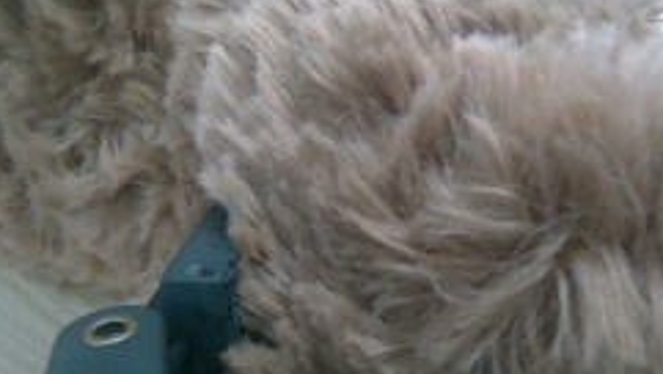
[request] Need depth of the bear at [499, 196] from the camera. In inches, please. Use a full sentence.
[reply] Measured from the camera, the bear at [499, 196] is 2.6 in away.
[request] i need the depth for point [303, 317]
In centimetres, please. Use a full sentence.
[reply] The distance from the camera to point [303, 317] is 7.0 cm.
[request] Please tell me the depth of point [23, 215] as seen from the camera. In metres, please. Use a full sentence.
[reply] From where the picture was taken, point [23, 215] is about 0.112 m away.
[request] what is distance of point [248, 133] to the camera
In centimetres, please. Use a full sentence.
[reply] The estimated depth of point [248, 133] from the camera is 7.8 cm.
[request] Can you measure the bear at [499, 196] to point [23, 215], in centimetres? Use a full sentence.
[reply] Going straight from the bear at [499, 196] to point [23, 215] covers 8.7 cm.
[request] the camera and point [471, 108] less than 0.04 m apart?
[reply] no
